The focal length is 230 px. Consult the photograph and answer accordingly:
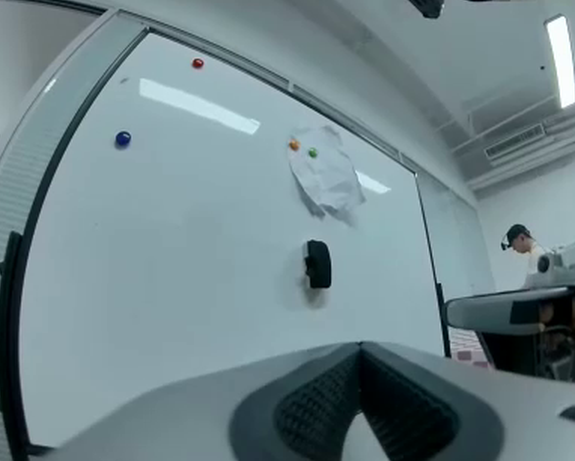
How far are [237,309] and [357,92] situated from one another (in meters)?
2.351

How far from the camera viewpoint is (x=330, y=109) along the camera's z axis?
164.1cm

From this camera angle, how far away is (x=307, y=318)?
1.526 feet

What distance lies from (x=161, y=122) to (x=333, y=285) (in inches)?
20.52

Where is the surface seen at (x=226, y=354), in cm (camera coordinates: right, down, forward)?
(-11.2, 20.8, 37.2)

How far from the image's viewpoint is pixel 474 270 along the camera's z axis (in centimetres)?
218.6

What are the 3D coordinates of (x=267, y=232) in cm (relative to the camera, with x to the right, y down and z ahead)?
(-4.3, 0.5, 49.6)

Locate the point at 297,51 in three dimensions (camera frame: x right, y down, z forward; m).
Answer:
(-0.008, -1.528, 1.703)

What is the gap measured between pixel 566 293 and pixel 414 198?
3.061 feet

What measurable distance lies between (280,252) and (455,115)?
390.3 centimetres

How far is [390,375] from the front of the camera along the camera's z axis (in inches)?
2.89

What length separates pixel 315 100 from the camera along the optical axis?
61.93 inches

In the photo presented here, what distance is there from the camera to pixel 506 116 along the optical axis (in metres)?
2.312

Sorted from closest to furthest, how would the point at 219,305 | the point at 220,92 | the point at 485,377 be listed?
1. the point at 485,377
2. the point at 219,305
3. the point at 220,92

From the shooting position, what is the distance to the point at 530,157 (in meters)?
2.150

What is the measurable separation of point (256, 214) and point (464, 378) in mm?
469

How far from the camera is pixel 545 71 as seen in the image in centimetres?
140.7

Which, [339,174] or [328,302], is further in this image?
[339,174]

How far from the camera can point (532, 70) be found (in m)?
1.520

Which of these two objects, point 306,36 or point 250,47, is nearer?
point 250,47

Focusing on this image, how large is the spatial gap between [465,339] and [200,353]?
1349 millimetres

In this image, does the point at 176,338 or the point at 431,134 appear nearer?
the point at 176,338

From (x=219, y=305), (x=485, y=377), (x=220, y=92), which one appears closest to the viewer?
(x=485, y=377)
